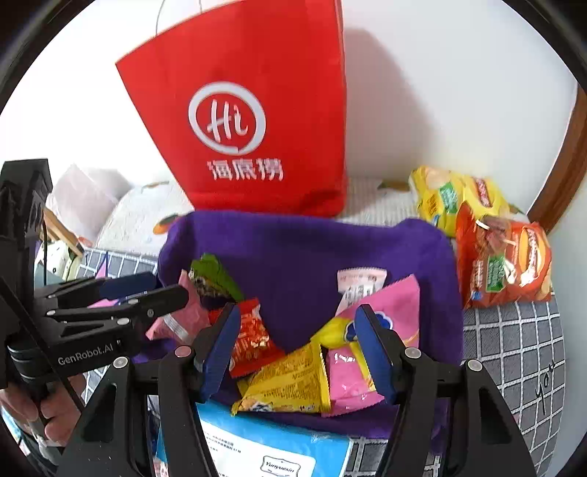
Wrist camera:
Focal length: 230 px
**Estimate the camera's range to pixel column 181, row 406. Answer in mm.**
~47 mm

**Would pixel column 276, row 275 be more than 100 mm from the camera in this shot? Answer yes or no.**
yes

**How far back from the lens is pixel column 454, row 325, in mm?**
~165 mm

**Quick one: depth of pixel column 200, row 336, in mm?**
~85 mm

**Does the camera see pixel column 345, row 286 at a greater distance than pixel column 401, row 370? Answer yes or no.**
yes

